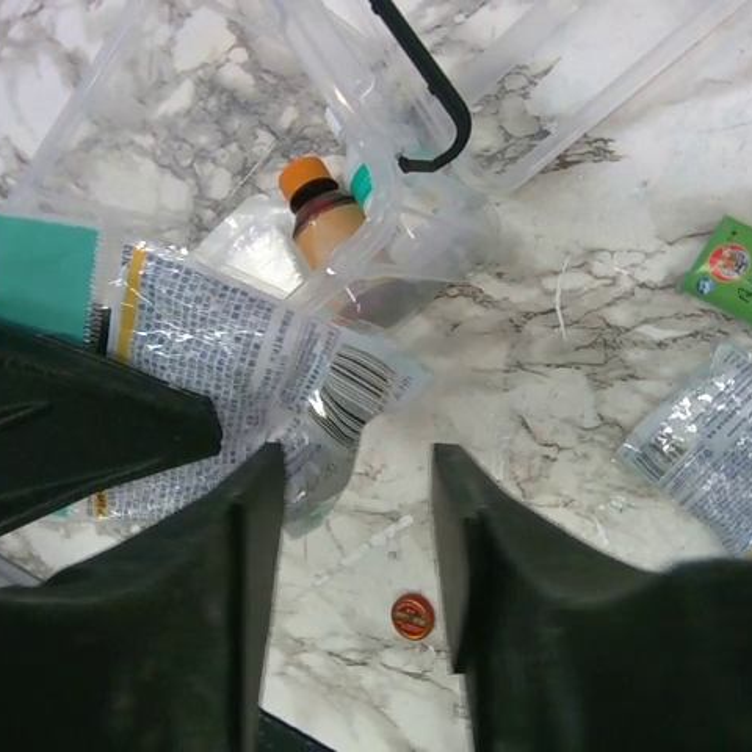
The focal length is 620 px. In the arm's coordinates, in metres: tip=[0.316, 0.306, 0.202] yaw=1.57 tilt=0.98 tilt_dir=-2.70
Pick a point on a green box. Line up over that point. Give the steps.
Green box: pixel (751, 274)
Going straight down, the gripper lands at: (358, 454)
Error right in the image ≈ 0.079 m
Error up in the image ≈ 0.056 m
Image right, in the arm's axes = (cos(yaw), sin(yaw)) = (cos(1.57), sin(1.57)) = (0.001, 1.000)
Image up, in the arm's axes = (-sin(yaw), cos(yaw)) = (-1.000, 0.001)
Move = error right × image right + error up × image up = 0.079 × (0.001, 1.000) + 0.056 × (-1.000, 0.001) = (-0.056, 0.079) m
Target = tip + move = (0.316, 0.306) + (-0.056, 0.079) = (0.260, 0.385) m
Distance to move = √((-0.056)² + 0.079²) = 0.097 m
Lined up before moving (within 0.02 m)? 0.097 ≥ 0.02, so no
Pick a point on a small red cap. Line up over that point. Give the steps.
Small red cap: pixel (412, 618)
Going straight down, the gripper lands at: (358, 454)
Error right in the image ≈ -0.087 m, after correcting for the viewing angle (in raw pixels, the point is right of the landing spot)
Error up in the image ≈ -0.126 m
Image right, in the arm's axes = (cos(yaw), sin(yaw)) = (cos(1.57), sin(1.57)) = (0.001, 1.000)
Image up, in the arm's axes = (-sin(yaw), cos(yaw)) = (-1.000, 0.001)
Move = error right × image right + error up × image up = -0.087 × (0.001, 1.000) + (-0.126) × (-1.000, 0.001) = (0.126, -0.087) m
Target = tip + move = (0.316, 0.306) + (0.126, -0.087) = (0.442, 0.219) m
Distance to move = √(0.126² + (-0.087)²) = 0.153 m
Lined up before moving (within 0.02 m)? 0.153 ≥ 0.02, so no
